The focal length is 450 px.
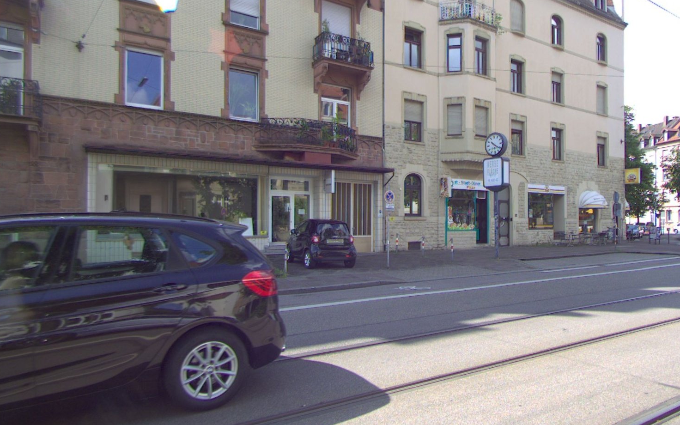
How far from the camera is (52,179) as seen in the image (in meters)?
15.0

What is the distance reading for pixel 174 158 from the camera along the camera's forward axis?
16.7m

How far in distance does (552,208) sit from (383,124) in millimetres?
14166

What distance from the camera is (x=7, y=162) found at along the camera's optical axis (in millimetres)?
14459

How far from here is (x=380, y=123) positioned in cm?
2106

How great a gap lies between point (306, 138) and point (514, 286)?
11175mm

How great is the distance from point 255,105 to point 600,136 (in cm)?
2470

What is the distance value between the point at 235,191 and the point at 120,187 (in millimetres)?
7787

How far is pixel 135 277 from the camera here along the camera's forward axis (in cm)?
383

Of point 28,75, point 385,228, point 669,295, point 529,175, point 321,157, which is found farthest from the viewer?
point 529,175

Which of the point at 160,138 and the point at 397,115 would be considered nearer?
the point at 160,138

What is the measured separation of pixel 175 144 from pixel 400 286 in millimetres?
10171

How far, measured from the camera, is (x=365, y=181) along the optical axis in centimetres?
2081

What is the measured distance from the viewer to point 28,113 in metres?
13.9

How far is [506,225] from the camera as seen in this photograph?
25382 mm

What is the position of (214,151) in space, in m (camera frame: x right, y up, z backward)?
(-4.36, 2.08, -16.48)

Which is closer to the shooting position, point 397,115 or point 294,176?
point 294,176

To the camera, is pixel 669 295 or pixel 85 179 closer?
pixel 669 295

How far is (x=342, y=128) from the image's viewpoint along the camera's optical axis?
19.3m

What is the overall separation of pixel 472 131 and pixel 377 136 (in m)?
5.23

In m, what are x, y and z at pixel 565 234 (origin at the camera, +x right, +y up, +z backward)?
(13.44, -1.28, -26.05)

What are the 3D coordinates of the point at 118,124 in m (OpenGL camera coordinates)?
(-7.31, 2.81, -15.86)

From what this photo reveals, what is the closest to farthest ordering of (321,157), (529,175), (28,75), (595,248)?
(28,75), (321,157), (595,248), (529,175)
